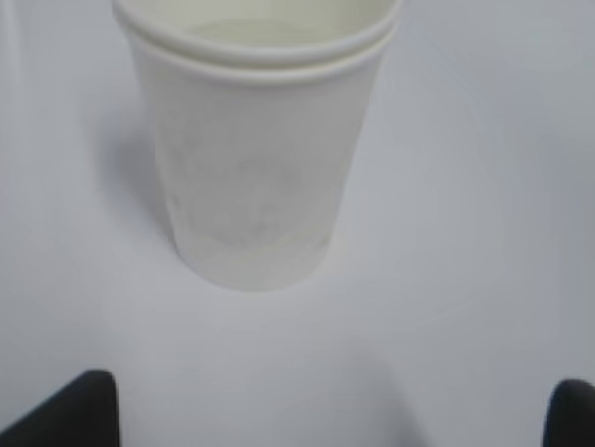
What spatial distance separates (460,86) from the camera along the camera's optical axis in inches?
11.64

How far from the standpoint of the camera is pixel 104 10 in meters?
0.321

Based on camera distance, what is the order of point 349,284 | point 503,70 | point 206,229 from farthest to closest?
point 503,70, point 349,284, point 206,229

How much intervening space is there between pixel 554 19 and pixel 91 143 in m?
0.253

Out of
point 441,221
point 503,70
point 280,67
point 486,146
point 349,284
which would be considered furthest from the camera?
point 503,70

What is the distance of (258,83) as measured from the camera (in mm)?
137

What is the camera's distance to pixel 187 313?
0.191m

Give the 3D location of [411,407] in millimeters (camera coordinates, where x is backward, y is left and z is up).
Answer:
(-172, -30, -49)

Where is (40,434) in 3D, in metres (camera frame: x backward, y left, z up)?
(-0.089, 0.034, -0.028)

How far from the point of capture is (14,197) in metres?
0.222

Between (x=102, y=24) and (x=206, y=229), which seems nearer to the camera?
(x=206, y=229)

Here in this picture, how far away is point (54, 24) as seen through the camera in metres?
0.307

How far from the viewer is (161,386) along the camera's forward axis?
17.3 centimetres

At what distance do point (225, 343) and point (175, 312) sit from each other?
0.060 feet

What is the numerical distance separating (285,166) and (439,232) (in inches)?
3.30

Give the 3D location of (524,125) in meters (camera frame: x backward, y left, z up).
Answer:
(-0.276, -0.096, 0.042)

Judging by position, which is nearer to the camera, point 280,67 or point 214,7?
point 280,67

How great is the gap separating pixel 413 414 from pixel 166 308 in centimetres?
7.6

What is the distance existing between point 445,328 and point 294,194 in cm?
6.3

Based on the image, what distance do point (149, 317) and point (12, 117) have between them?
113 mm

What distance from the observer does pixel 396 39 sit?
1.065ft

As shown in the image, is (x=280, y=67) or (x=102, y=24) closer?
(x=280, y=67)

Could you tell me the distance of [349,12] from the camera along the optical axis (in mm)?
176
